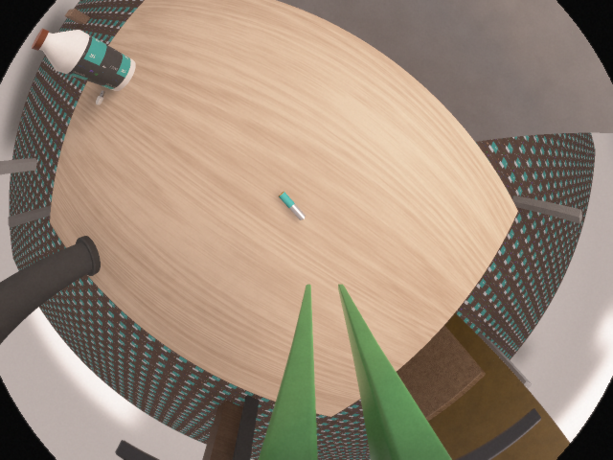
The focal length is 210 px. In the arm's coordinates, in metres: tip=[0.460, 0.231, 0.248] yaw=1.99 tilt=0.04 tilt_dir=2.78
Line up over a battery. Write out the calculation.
Battery: pixel (291, 205)
Spot straight below the gripper: (312, 228)
Gap right in the image ≈ -0.027 m
Gap up in the image ≈ 0.034 m
Image right, in the arm's axes = (cos(yaw), sin(yaw)) = (cos(1.99), sin(1.99)) = (-0.407, 0.913)
Image up, in the arm's axes = (-sin(yaw), cos(yaw)) = (-0.913, -0.407)
Move = gap right × image right + gap up × image up = -0.027 × (-0.407, 0.913) + 0.034 × (-0.913, -0.407) = (-0.020, -0.038) m
Goal = tip + move = (0.460, 0.231) + (-0.020, -0.038) = (0.440, 0.193) m
Length of the move = √((-0.020)² + (-0.038)²) = 0.043 m
Already lined up (within 0.02 m)? 0.043 ≥ 0.02, so no
